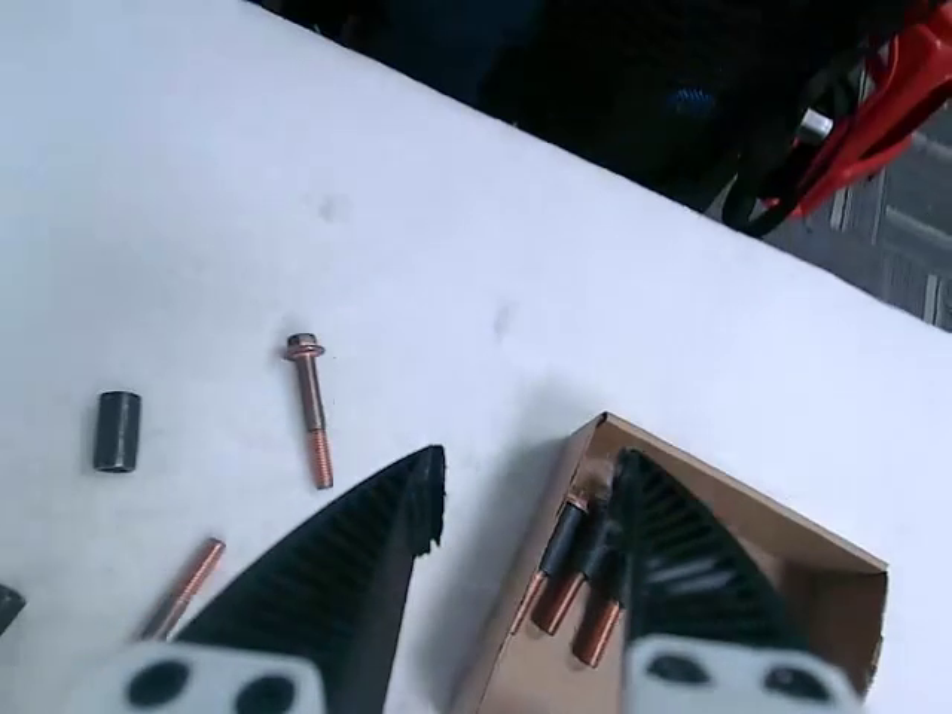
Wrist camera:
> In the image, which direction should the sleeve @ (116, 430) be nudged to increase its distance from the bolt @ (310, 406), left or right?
left
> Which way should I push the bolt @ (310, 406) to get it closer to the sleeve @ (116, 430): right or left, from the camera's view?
left
